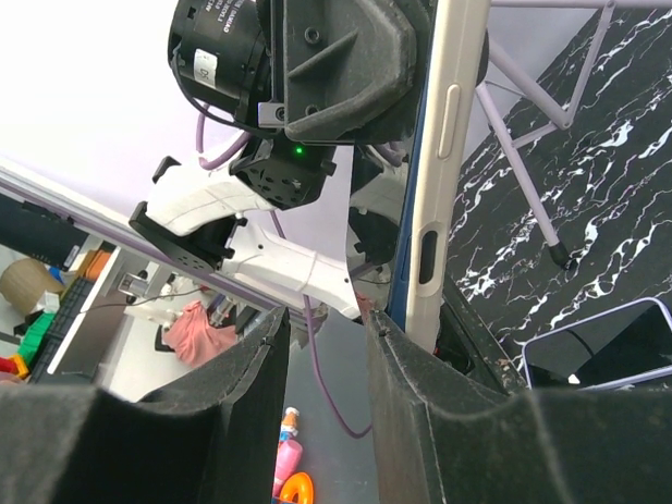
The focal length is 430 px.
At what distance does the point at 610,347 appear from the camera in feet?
1.422

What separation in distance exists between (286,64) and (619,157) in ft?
1.734

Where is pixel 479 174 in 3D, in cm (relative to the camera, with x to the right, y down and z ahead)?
(24.9, -13.4, 74.4)

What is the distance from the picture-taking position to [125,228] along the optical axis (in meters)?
0.776

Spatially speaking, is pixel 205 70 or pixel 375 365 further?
pixel 205 70

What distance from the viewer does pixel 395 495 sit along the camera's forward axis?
3.28 inches

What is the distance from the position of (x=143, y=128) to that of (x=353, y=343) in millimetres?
533

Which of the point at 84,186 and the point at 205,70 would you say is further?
the point at 84,186

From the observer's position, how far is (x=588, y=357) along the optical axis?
1.467 ft

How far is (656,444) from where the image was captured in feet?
0.104

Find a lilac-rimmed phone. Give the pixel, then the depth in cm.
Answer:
[603,342], 44.2 cm

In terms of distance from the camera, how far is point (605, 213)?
0.514 m

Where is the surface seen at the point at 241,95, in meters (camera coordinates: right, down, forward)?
(-0.056, -0.092, 0.251)

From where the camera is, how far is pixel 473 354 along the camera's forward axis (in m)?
0.582

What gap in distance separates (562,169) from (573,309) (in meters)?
0.218

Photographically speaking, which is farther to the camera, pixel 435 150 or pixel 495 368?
pixel 495 368

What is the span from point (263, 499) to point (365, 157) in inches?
5.12

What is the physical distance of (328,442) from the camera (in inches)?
28.85
